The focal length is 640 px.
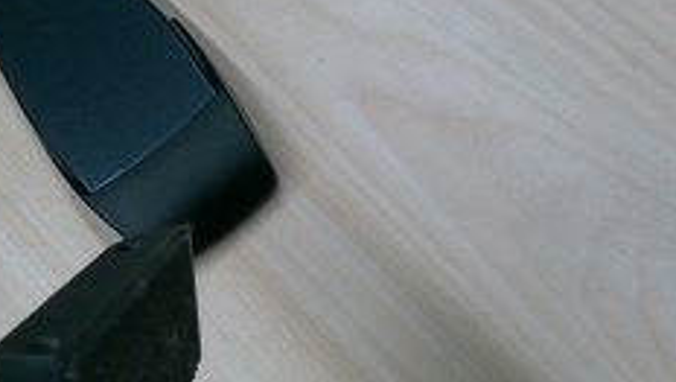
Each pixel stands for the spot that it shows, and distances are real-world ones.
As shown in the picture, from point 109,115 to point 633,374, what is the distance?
0.489 feet

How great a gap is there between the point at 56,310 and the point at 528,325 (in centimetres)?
11.5

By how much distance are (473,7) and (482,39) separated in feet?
0.036

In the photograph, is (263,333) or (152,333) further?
(263,333)

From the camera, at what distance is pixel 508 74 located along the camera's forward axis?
17.6cm

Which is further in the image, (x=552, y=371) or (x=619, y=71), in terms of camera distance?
(x=619, y=71)

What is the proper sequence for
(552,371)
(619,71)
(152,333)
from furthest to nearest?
1. (619,71)
2. (552,371)
3. (152,333)

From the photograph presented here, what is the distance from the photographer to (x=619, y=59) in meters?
0.171

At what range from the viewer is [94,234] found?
18.3cm

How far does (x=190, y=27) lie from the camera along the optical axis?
0.199m

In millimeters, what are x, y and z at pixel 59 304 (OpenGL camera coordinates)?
(-32, -13, -75)

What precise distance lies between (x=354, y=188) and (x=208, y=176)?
0.126ft

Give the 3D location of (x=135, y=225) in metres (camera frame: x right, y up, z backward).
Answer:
(-0.051, -0.009, -0.166)

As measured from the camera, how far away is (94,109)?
17.5cm

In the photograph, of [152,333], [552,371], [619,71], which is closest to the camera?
[152,333]

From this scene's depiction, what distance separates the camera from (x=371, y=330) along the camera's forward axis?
0.526ft

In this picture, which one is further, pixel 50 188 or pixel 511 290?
pixel 50 188

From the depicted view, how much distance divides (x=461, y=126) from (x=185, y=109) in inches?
2.91

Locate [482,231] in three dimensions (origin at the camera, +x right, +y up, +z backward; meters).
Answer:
(0.038, -0.011, -0.163)

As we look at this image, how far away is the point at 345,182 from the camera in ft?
0.572

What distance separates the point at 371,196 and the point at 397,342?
0.130 feet

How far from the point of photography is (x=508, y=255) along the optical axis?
160 mm

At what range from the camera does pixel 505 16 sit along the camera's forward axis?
181 millimetres
